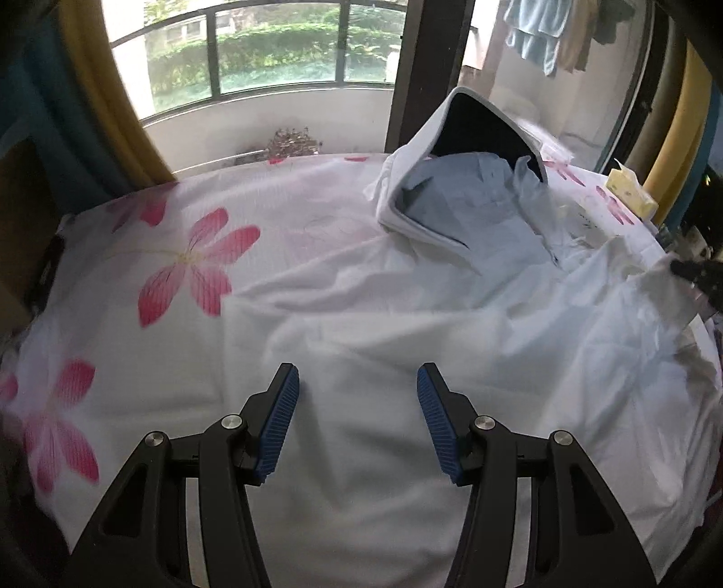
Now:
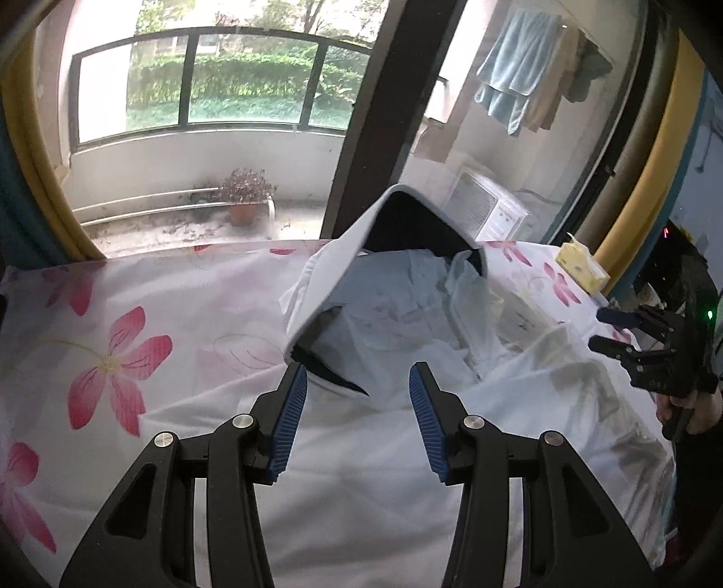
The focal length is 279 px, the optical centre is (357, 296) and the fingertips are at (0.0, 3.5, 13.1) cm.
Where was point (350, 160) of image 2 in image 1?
[407, 85]
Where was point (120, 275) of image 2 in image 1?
[195, 189]
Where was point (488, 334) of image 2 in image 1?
[558, 226]
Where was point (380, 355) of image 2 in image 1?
[468, 224]
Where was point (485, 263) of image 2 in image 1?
[544, 172]
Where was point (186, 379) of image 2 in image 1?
[277, 257]
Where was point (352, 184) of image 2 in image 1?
[411, 106]
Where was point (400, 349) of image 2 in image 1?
[483, 223]
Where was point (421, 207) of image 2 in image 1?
[485, 110]
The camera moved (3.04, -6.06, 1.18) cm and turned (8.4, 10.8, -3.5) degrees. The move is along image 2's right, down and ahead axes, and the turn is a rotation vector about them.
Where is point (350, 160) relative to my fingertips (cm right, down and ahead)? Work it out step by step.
Match in image 1: (407, 85)
Lens distortion: too large to triangulate
Depth ≈ 31.0 cm
Right of the camera ≈ -0.8 cm
Down from the camera ≈ -16.4 cm
From the fingertips = (right, down, depth) - fingertips = (-0.8, -16.4, 31.0) - (0.0, 3.5, 13.1) = (-0.8, -19.9, 17.9) cm
Is that point where the fingertips would close? no
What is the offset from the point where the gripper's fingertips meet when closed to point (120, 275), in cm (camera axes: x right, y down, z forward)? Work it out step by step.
Match in image 1: (195, 189)
Lens distortion: too large to triangulate
Depth ≈ 18.4 cm
Right of the camera ≈ -21.4 cm
Down from the camera ≈ -1.9 cm
From the fingertips = (right, down, depth) - fingertips = (-21.4, -1.9, 18.4) - (0.0, 3.5, 13.1) = (-21.4, -5.4, 5.3) cm
Is that point where the fingertips would close? no
